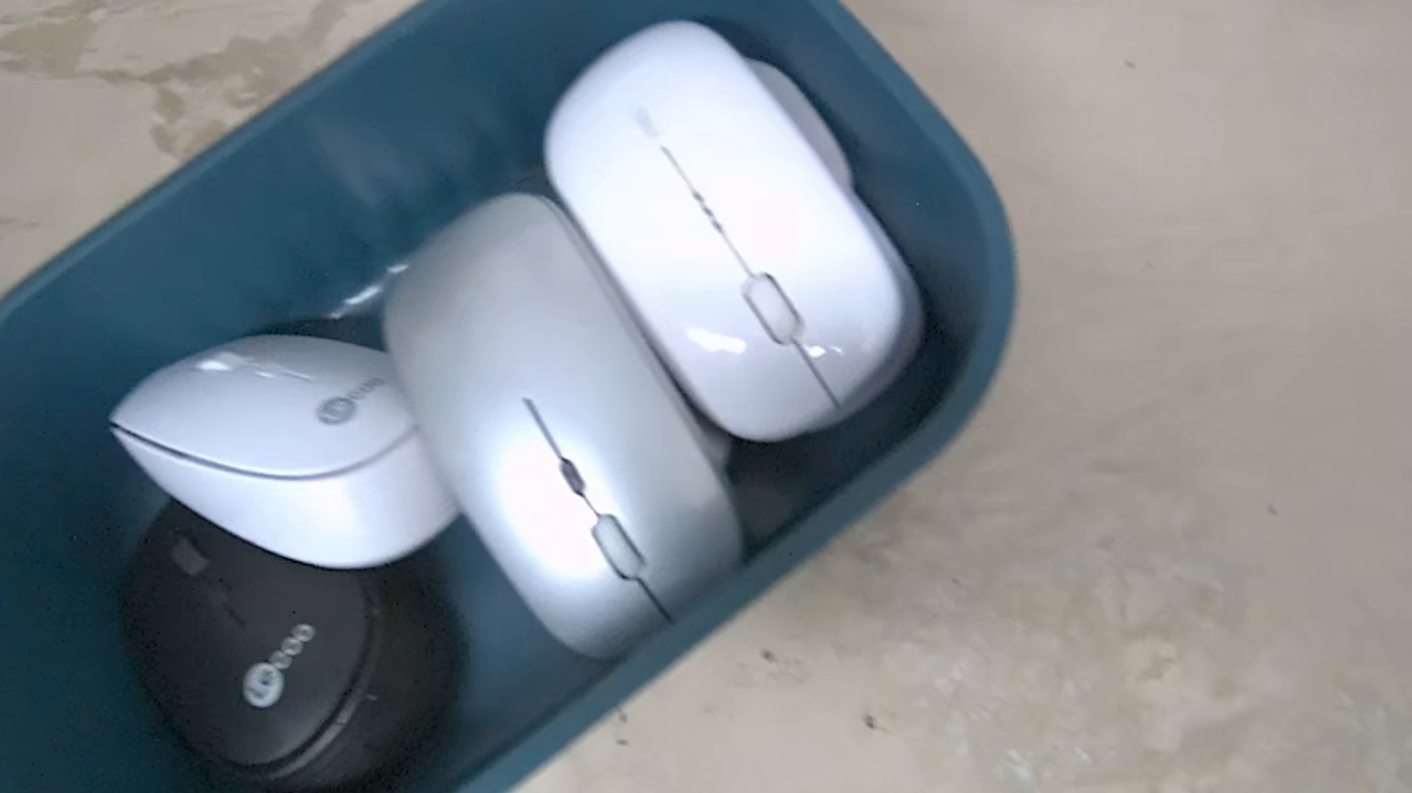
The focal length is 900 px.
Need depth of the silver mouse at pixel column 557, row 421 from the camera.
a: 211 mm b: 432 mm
a
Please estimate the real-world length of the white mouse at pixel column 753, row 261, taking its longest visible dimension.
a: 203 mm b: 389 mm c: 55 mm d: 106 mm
d
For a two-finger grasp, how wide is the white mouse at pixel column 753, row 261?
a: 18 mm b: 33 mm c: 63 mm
c
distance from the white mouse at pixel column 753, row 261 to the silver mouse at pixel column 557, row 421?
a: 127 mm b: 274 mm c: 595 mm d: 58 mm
d
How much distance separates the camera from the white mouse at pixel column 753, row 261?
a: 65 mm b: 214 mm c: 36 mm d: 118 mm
b
